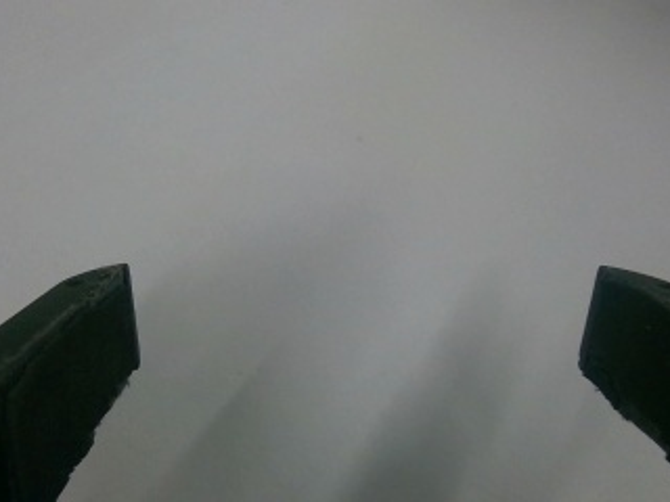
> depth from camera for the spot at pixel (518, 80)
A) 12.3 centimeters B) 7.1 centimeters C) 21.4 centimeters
C
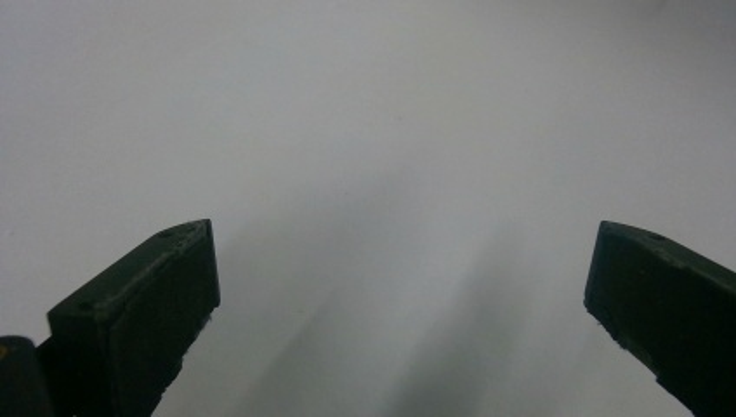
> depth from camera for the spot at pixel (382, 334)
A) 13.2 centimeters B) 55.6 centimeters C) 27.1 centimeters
A
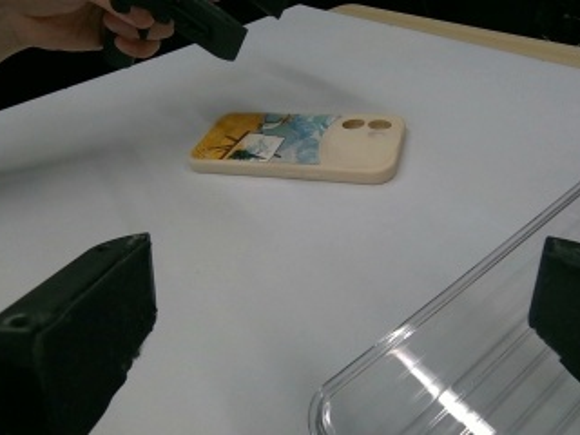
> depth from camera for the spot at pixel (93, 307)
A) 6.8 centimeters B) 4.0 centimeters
A
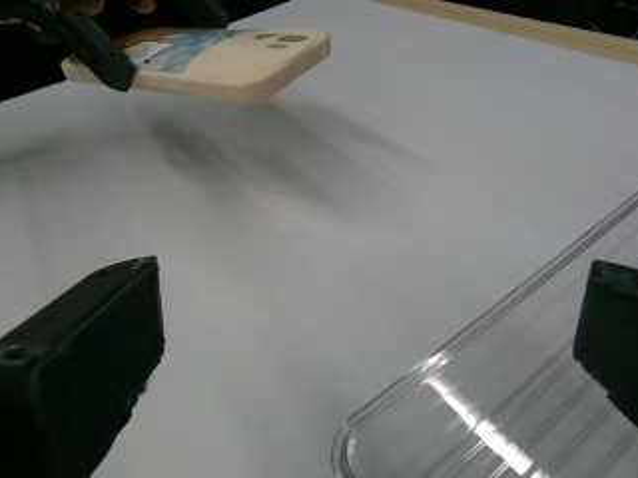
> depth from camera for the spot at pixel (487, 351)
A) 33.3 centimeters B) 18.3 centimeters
B
